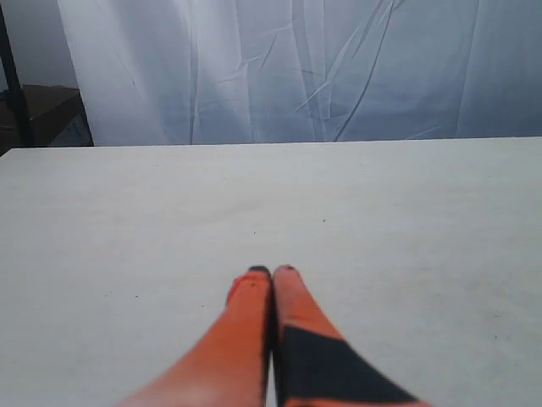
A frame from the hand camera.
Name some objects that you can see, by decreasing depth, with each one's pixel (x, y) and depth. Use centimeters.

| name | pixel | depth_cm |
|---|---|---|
| black pole | [16, 99] | 79.5 |
| white plastic sheet | [148, 71] | 77.4 |

